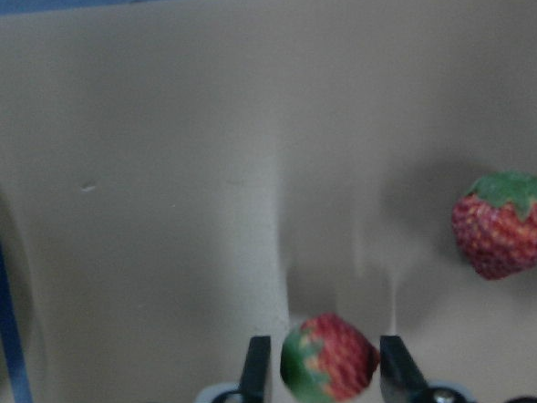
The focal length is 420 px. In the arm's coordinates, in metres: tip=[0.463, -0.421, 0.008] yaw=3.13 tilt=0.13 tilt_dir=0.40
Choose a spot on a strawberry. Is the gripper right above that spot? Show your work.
Strawberry: at (505, 225)
Going straight down, the gripper lands at: (325, 361)
Error right in the image ≈ 0.055 m
Error up in the image ≈ 0.057 m
Image right, in the arm's axes = (cos(yaw), sin(yaw)) = (cos(3.13), sin(3.13)) = (-1.000, 0.012)
Image up, in the arm's axes = (-sin(yaw), cos(yaw)) = (-0.012, -1.000)
Move = error right × image right + error up × image up = 0.055 × (-1.000, 0.012) + 0.057 × (-0.012, -1.000) = (-0.056, -0.056) m
New position = tip + move = (0.463, -0.421) + (-0.056, -0.056) = (0.407, -0.477) m
Distance to move = √((-0.056)² + (-0.056)²) = 0.079 m
Lined up (within 0.02 m)? 0.079 ≥ 0.02, so no
